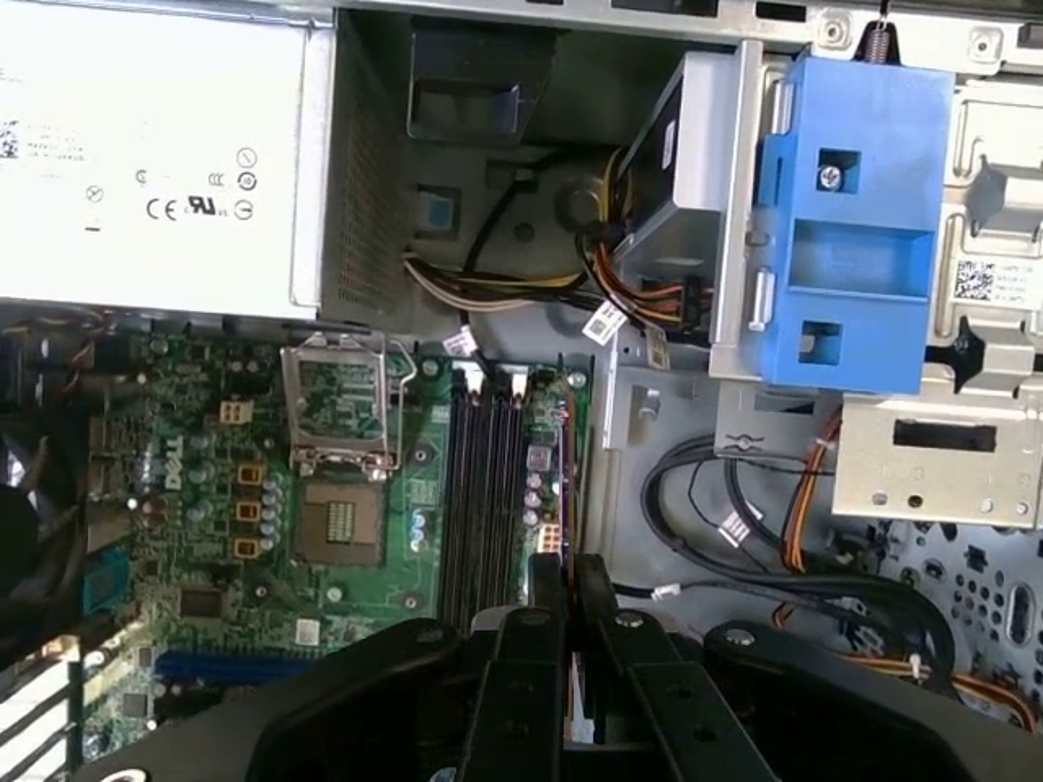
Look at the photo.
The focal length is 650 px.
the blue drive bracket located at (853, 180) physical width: 43 millimetres.
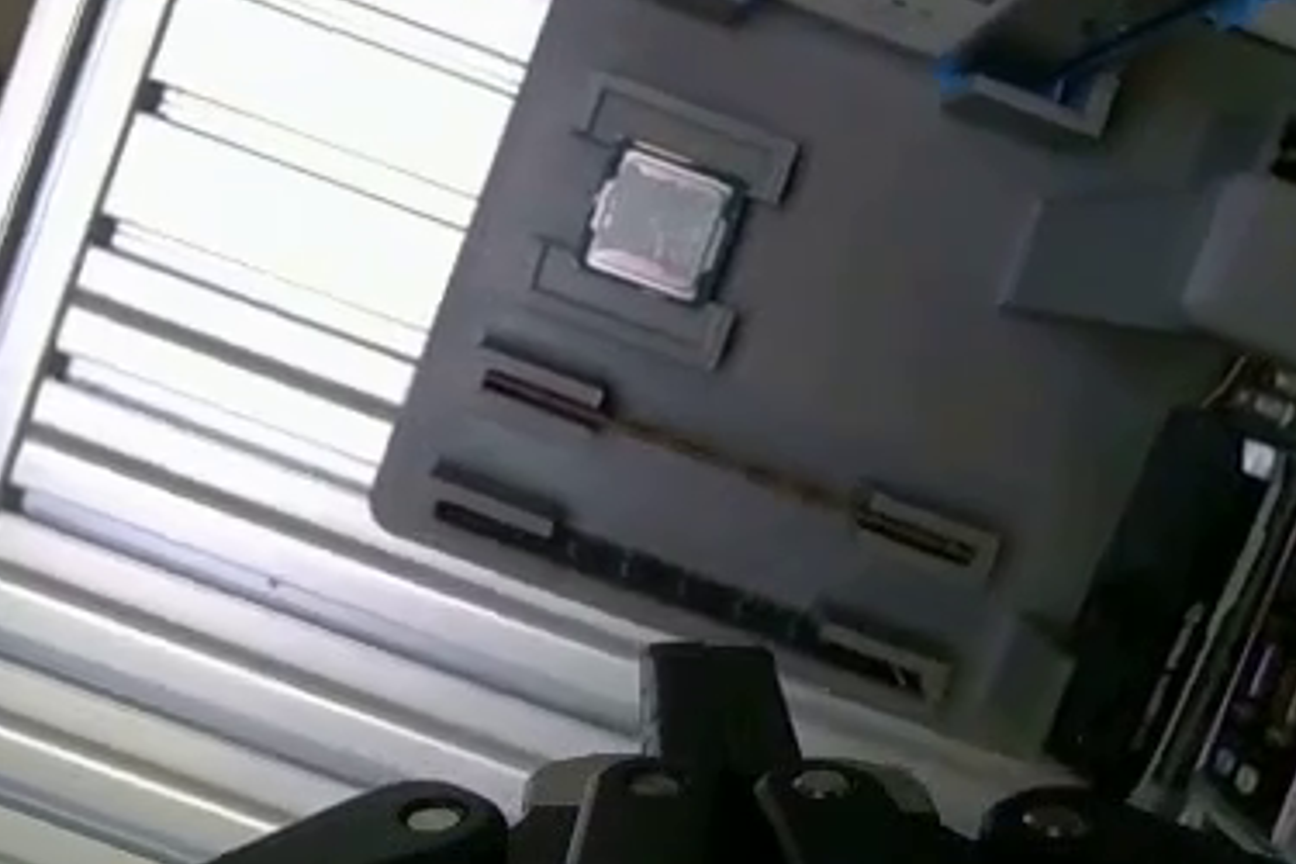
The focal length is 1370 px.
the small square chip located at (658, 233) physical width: 36 millimetres.
